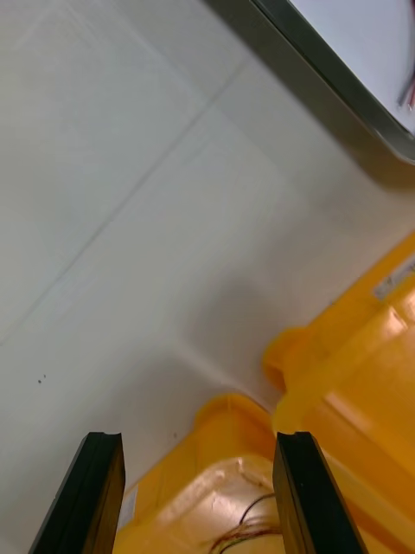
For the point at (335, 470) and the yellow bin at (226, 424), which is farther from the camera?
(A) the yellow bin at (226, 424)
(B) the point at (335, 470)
A
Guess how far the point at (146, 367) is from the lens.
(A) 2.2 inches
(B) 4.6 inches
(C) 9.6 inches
C
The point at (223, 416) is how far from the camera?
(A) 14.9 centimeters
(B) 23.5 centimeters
B
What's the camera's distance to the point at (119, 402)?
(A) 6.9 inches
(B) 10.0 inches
B
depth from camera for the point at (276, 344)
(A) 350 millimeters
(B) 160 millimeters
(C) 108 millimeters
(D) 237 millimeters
D
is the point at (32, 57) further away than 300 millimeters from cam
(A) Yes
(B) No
B
